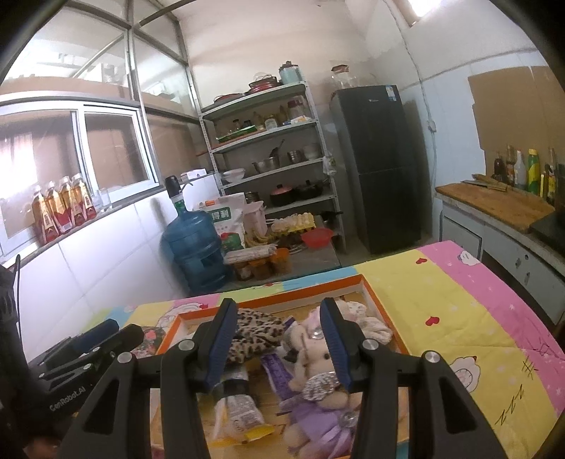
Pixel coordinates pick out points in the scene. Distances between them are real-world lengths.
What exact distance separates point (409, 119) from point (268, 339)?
2.229 meters

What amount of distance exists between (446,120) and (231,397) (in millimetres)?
1894

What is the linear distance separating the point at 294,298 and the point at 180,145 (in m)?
1.851

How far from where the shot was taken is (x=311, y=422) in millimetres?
123

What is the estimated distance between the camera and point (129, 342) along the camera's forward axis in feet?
0.430

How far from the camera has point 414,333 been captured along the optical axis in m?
0.202

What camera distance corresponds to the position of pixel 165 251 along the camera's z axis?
987 millimetres

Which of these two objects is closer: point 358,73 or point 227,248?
point 227,248

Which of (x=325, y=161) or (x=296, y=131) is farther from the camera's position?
(x=296, y=131)

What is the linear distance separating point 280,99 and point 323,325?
2.282m

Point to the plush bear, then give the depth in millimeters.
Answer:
(318, 357), 154 millimeters

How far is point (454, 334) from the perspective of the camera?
17.1 cm

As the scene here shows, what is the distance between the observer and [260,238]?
4.651 ft

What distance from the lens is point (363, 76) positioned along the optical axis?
1.650m

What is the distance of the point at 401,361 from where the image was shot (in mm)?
66

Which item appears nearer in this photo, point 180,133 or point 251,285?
point 251,285

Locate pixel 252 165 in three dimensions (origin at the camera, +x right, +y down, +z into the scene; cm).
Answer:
(-27.1, -79.5, 199.5)

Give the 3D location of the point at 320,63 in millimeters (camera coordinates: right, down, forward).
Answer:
(424, -1913, 1631)
